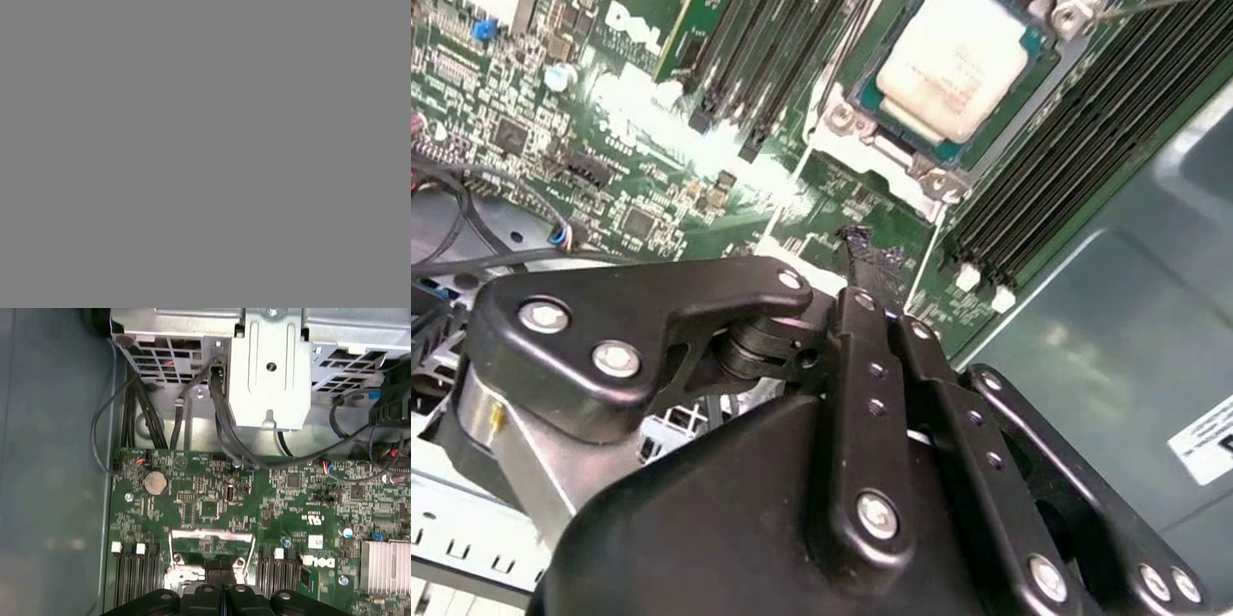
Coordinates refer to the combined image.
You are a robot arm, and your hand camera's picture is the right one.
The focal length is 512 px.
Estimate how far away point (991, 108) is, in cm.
18.8
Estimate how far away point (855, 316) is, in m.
0.115
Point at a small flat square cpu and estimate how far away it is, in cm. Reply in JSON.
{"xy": [959, 65], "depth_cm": 18.0}
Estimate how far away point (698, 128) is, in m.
0.184
